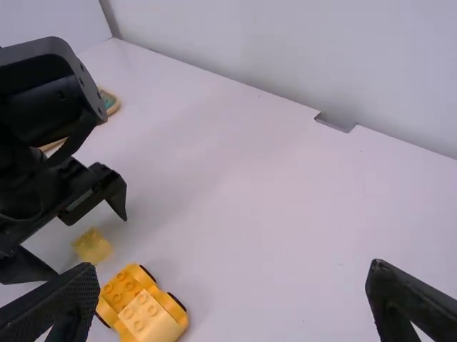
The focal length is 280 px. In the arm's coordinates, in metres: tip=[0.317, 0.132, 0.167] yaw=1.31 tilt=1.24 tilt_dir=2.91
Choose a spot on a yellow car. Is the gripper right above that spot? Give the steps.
Yellow car: at (145, 313)
Going straight down, the gripper lands: below the picture
Gap right in the picture ~ -0.094 m
Gap up in the picture ~ 0.047 m
Picture right, in the arm's axes = (cos(yaw), sin(yaw)) = (cos(1.31), sin(1.31)) = (0.258, 0.966)
Picture up, in the arm's axes = (-sin(yaw), cos(yaw)) = (-0.966, 0.258)
Move = gap right * picture right + gap up * picture up = -0.094 * (0.258, 0.966) + 0.047 * (-0.966, 0.258) = (-0.070, -0.079) m
Goal = tip + move = (0.317, 0.132) + (-0.070, -0.079) = (0.247, 0.053) m
Distance to move = sqrt((-0.070)**2 + (-0.079)**2) = 0.106 m
Lined up (within 0.02 m)? 0.106 >= 0.02, so no
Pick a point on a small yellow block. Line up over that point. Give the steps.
Small yellow block: at (91, 246)
Going straight down, the gripper lands: below the picture
Gap right in the picture ~ -0.183 m
Gap up in the picture ~ 0.130 m
Picture right, in the arm's axes = (cos(yaw), sin(yaw)) = (cos(1.31), sin(1.31)) = (0.258, 0.966)
Picture up, in the arm's axes = (-sin(yaw), cos(yaw)) = (-0.966, 0.258)
Move = gap right * picture right + gap up * picture up = -0.183 * (0.258, 0.966) + 0.130 * (-0.966, 0.258) = (-0.173, -0.143) m
Goal = tip + move = (0.317, 0.132) + (-0.173, -0.143) = (0.144, -0.011) m
Distance to move = sqrt((-0.173)**2 + (-0.143)**2) = 0.224 m
Lined up to begin with (within 0.02 m)? 0.224 >= 0.02, so no
